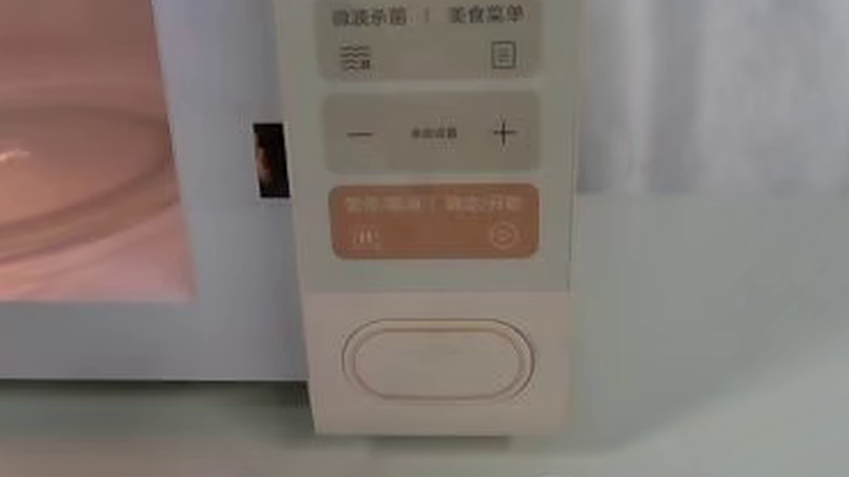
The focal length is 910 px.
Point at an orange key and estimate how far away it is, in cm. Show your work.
Location: (434, 223)
Opposite edges: (333, 222), (538, 222)
Size in pixels = 538 - 333 = 205 px
Physical size ≈ 5.7 cm
Depth = focal length · physical size / size in pixels = 910 · 5.7 / 205 = 25.3 cm
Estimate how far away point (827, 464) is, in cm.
28.9
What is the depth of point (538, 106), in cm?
23.8
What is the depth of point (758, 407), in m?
0.317
